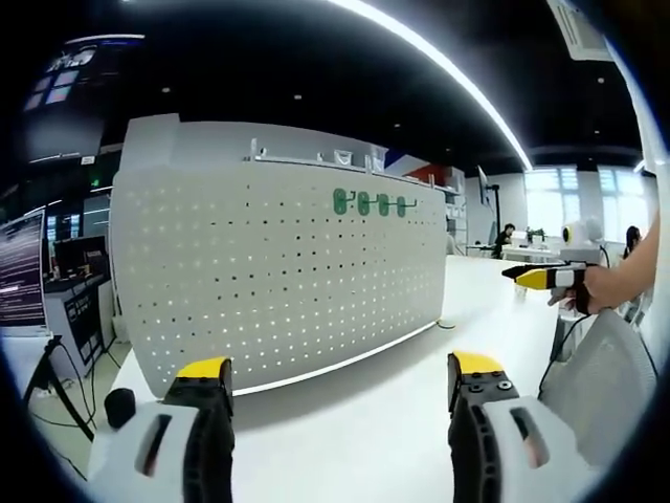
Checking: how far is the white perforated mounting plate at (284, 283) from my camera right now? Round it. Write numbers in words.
thirteen inches
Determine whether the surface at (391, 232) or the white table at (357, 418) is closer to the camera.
the white table at (357, 418)
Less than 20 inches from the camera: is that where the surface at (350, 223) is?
yes
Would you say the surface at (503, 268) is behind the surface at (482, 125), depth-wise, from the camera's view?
no
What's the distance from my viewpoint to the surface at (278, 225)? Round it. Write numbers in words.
thirteen inches
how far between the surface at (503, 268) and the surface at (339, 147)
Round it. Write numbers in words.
one hundred thirteen inches
